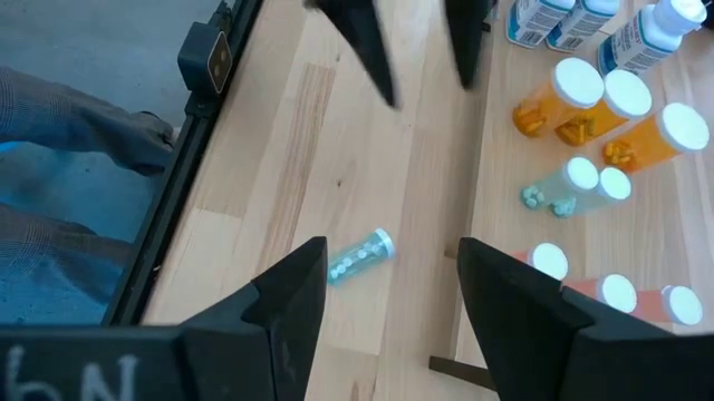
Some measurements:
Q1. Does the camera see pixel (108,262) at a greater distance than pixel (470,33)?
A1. Yes

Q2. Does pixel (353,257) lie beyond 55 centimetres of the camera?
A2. No

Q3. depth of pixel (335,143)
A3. 36.1 centimetres

